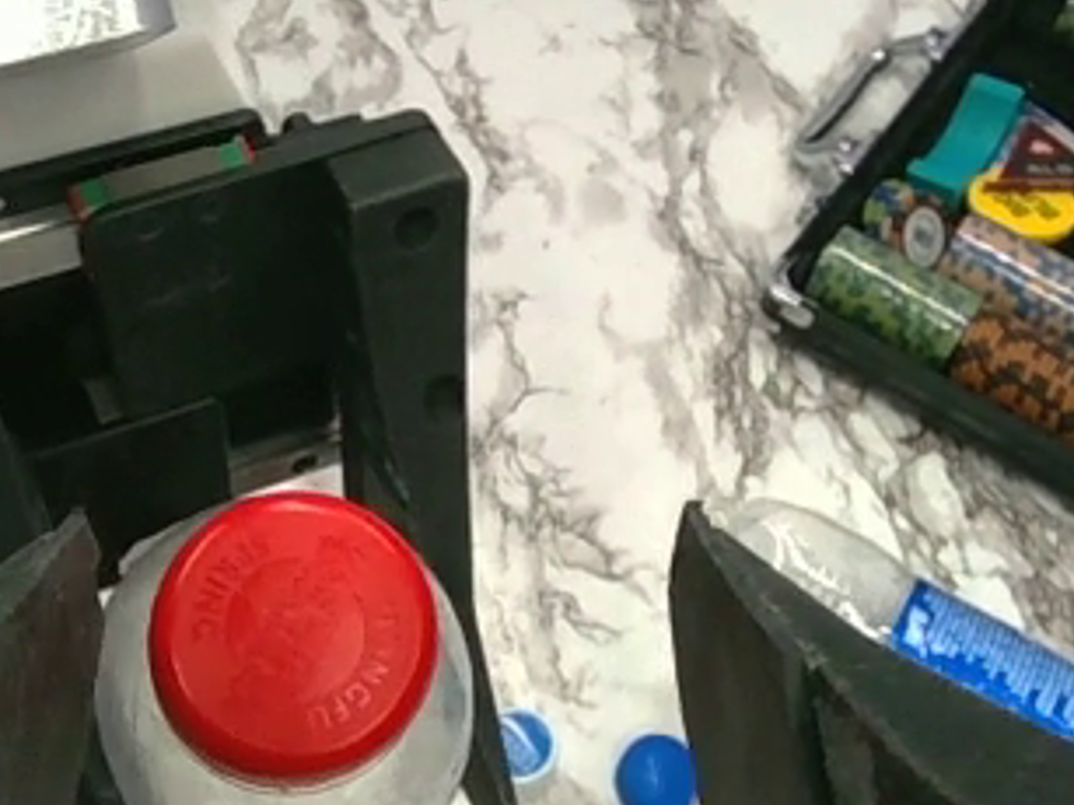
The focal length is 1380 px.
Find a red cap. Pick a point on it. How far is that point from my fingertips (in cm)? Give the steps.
Where the fingertips would meet: pixel (383, 560), depth ~ 14.9 cm
Red cap: pixel (295, 617), depth ~ 14.5 cm
Ahead = object depth - fingertip depth = 14.5 - 14.9 = -0.4 cm
Right of the fingertips ~ -0.9 cm
Down from the fingertips ~ 0.6 cm
Total distance = sqrt(ahead**2 + right**2 + down**2) = sqrt((-0.4)**2 + (-0.9)**2 + 0.6**2) = 1.2 cm
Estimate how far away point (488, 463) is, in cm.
58.3
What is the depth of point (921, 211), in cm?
61.7
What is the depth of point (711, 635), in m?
0.127
